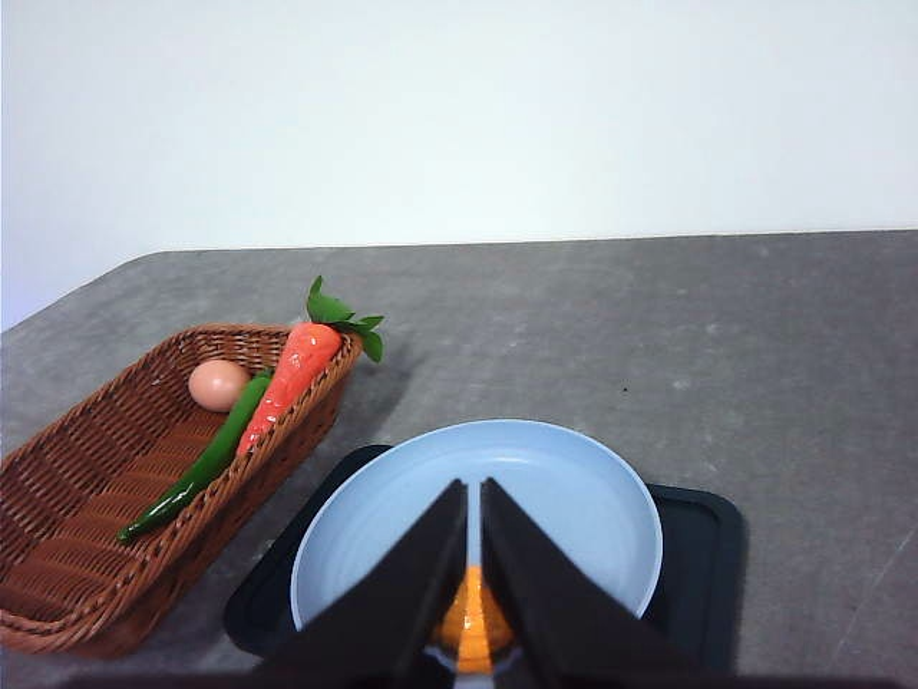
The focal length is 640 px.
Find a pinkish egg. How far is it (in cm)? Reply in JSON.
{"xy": [218, 385], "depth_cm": 52.3}
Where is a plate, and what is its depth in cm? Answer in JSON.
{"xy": [575, 497], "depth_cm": 38.2}
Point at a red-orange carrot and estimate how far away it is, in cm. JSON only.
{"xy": [291, 366], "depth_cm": 47.6}
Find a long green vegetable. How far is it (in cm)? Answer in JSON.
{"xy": [201, 467], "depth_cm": 44.2}
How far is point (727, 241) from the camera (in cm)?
66.5
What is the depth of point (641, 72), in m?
0.630
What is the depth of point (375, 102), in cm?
74.6
